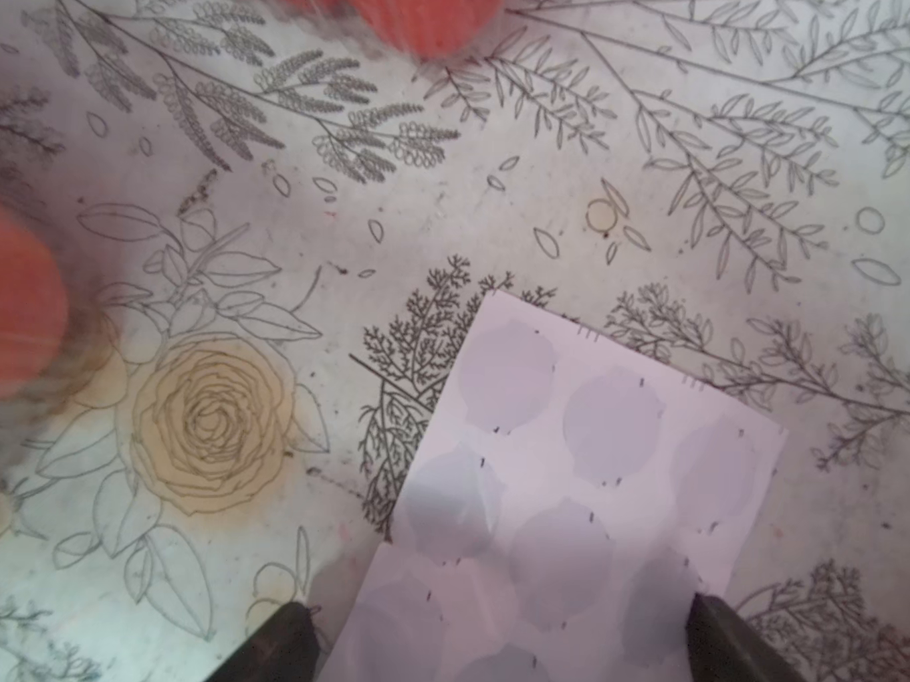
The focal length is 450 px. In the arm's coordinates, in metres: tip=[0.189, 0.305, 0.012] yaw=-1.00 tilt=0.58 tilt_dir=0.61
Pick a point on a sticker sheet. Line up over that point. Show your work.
Sticker sheet: pixel (557, 500)
Where the gripper would land: (501, 621)
Error right in the image ~ 0.013 m
Error up in the image ~ 0.025 m
Image right, in the arm's axes = (cos(yaw), sin(yaw)) = (cos(-1.00), sin(-1.00)) = (0.540, -0.841)
Image up, in the arm's axes = (-sin(yaw), cos(yaw)) = (0.841, 0.540)
Move = error right * image right + error up * image up = 0.013 * (0.540, -0.841) + 0.025 * (0.841, 0.540) = (0.028, 0.003) m
Goal = tip + move = (0.189, 0.305) + (0.028, 0.003) = (0.217, 0.308) m
Distance to move = sqrt(0.028**2 + 0.003**2) = 0.028 m
Already lined up (within 0.02 m)? 0.028 >= 0.02, so no
